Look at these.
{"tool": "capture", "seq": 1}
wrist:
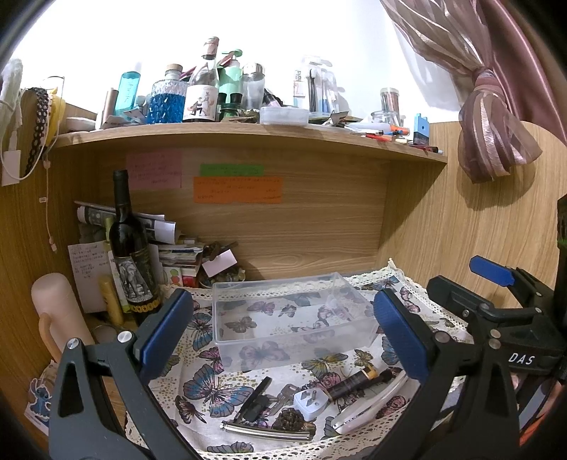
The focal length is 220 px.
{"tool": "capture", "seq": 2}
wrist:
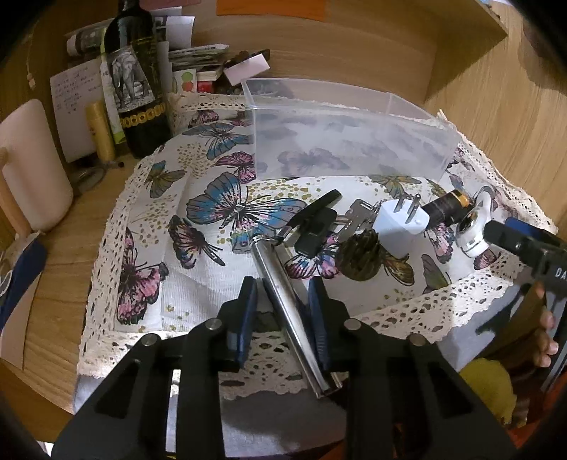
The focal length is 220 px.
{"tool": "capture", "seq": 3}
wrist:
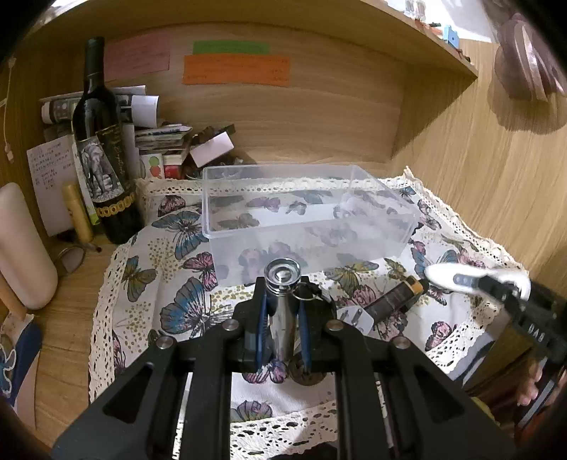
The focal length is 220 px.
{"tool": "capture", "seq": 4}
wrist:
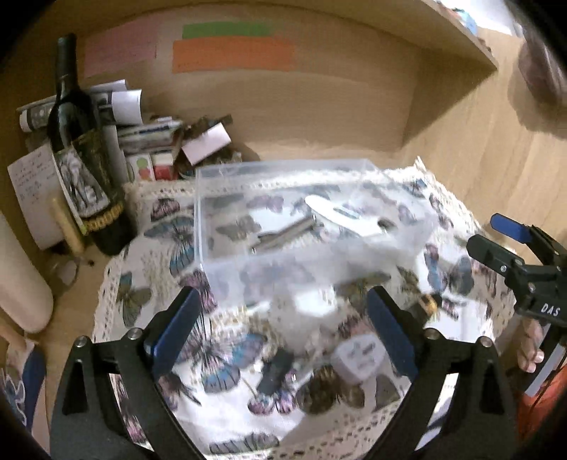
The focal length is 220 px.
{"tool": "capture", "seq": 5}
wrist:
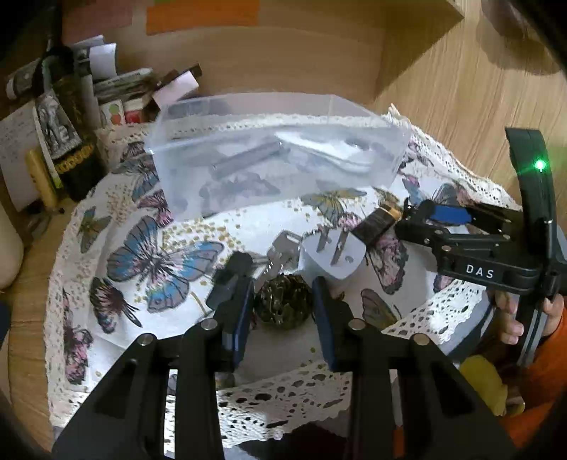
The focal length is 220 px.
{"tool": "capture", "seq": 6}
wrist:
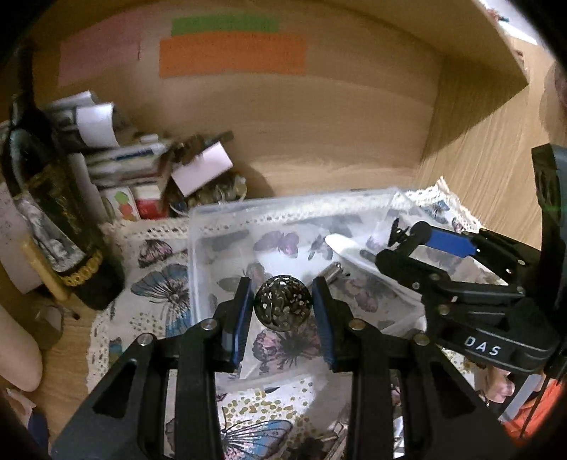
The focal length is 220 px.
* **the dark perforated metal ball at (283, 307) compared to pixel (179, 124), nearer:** dark perforated metal ball at (283, 307)
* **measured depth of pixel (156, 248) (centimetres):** 22
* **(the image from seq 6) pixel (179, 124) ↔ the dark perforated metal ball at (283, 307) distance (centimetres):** 28
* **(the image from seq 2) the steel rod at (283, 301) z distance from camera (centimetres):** 11
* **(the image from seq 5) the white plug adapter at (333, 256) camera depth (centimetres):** 13
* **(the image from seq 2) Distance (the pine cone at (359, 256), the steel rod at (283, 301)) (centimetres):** 7
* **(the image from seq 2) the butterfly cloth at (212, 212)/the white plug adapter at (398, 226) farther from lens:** butterfly cloth
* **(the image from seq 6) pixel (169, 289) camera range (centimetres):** 19
